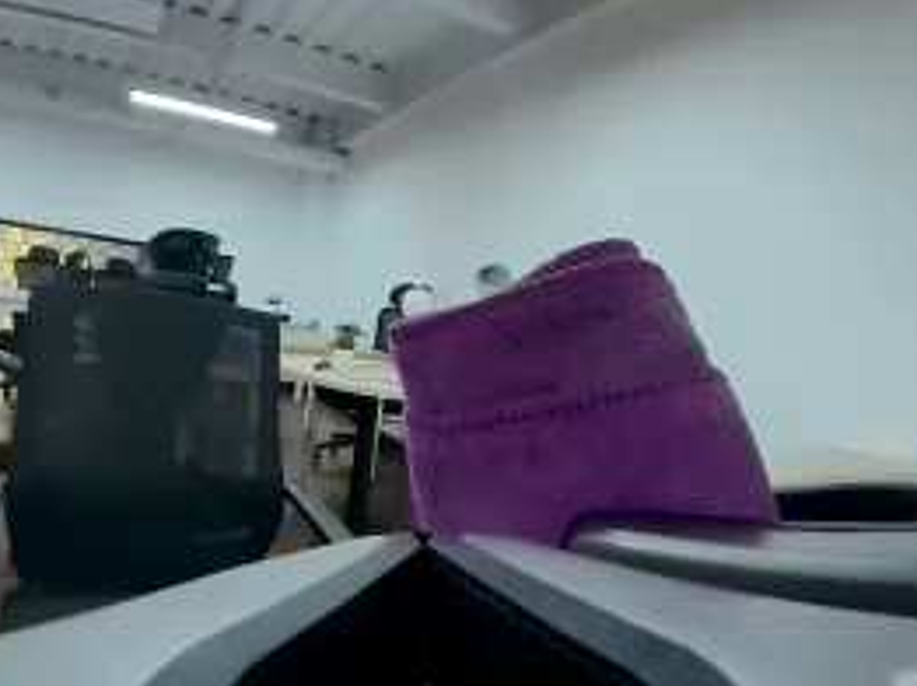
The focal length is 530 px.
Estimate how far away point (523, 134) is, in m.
2.903
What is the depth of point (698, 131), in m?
1.952
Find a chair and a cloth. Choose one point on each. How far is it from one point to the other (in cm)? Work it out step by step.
Chair: at (127, 435), depth ≈ 84.6 cm
Cloth: at (579, 397), depth ≈ 11.9 cm
Difference across the image ≈ 58.7 cm
Depth difference = 84.6 - 11.9 = 72.7 cm
Total distance = √(difference across the image² + depth difference²) = √(58.7² + 72.7²) = 93.4 cm
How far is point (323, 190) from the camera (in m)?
5.502
